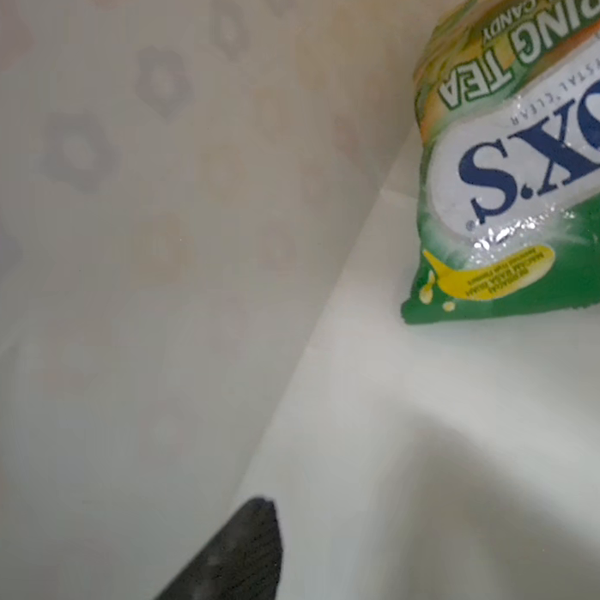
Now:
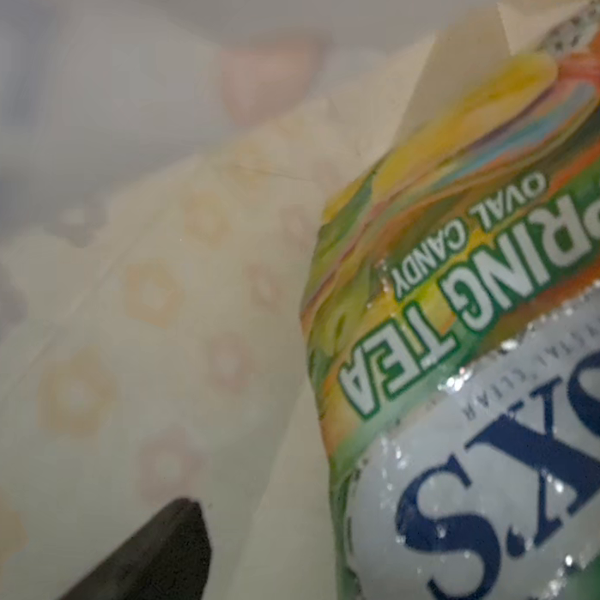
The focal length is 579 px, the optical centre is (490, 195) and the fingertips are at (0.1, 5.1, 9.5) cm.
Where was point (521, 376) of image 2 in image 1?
[550, 98]
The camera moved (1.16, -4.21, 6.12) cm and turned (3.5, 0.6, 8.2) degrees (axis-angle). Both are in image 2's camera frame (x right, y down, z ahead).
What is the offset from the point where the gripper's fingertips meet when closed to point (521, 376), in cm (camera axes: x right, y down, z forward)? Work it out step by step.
Same point in image 1: (550, 98)
Lens distortion: small, but non-square pixels can throw off triangulation
Depth: about 10.5 cm
Right of the camera: about 0.5 cm
Down from the camera: about 3.1 cm
From the fingertips = (right, down, depth) - fingertips = (0.5, 3.1, 10.5) - (0.1, 5.1, 9.5) = (0.4, -2.0, 1.0) cm
If I closed now, would that point be between the fingertips? no
